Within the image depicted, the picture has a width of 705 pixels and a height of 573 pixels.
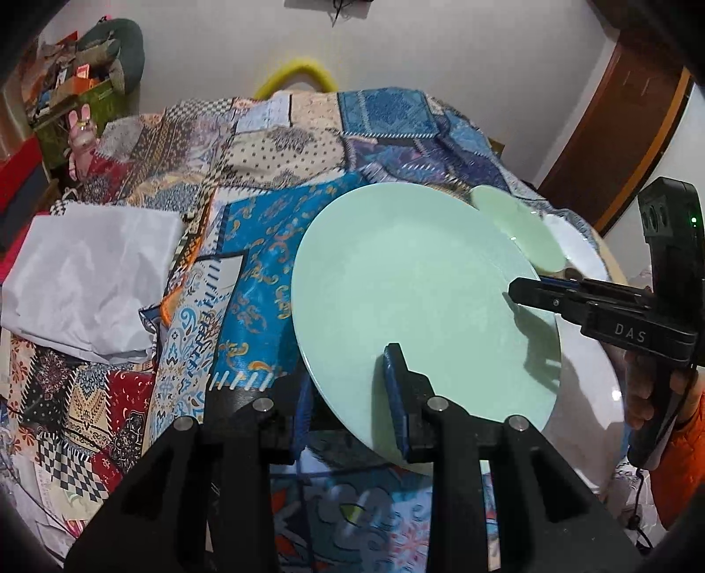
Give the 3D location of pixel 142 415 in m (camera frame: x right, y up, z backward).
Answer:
(-0.216, -0.134, -0.189)

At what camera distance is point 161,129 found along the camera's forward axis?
553 mm

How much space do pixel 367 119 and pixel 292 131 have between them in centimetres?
26.4

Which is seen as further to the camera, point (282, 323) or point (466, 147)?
point (466, 147)

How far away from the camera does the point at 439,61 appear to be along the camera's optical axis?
1107 mm

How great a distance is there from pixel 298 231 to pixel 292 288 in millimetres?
138

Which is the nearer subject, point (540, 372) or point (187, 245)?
point (540, 372)

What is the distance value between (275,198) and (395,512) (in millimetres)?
318

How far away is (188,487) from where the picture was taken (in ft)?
0.141

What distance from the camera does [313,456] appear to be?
142 millimetres

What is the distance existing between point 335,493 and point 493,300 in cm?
16.4

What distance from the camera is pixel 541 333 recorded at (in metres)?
0.157

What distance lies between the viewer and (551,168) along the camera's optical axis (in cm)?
178.4

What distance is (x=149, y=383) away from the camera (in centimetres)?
20.3

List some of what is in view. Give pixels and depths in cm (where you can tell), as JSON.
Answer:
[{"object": "green bowl", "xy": [515, 225], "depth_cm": 32.2}, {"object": "patchwork tablecloth", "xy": [273, 146], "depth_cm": 43.7}, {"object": "white plate", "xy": [591, 378]}, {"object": "pale green plate", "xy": [414, 300], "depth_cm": 15.2}, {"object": "crumpled white cloth", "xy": [88, 273]}]

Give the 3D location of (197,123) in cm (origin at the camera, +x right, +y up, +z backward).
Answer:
(-46.1, 47.7, -59.7)

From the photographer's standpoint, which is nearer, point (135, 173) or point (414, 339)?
point (414, 339)

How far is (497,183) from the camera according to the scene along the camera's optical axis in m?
0.525
